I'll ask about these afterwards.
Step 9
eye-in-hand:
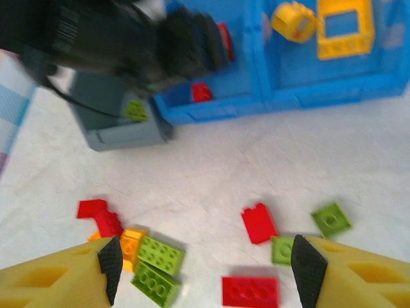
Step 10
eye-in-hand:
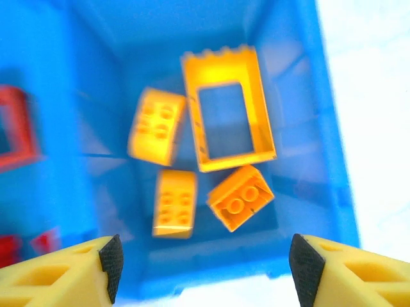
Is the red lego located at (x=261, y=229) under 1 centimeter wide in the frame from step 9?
Nope.
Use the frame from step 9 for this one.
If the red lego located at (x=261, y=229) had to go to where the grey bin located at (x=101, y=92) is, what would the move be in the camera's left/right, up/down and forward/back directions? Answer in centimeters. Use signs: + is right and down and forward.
(-25.5, -20.1, 17.5)
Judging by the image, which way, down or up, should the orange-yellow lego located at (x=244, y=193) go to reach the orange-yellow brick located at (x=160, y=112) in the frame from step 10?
up
